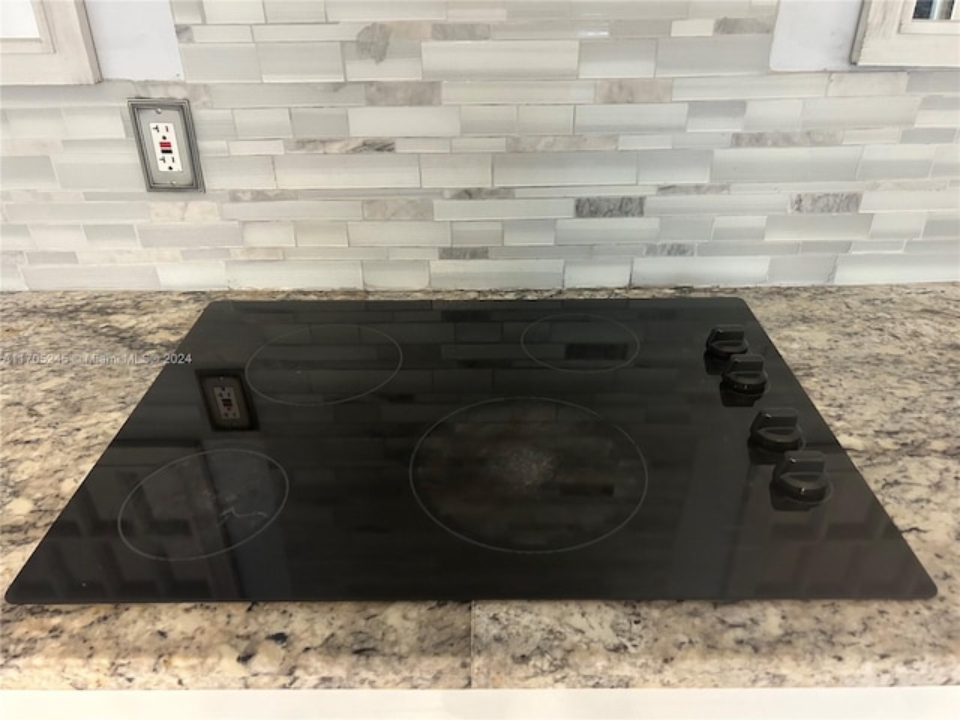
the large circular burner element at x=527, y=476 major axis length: 23.0 cm
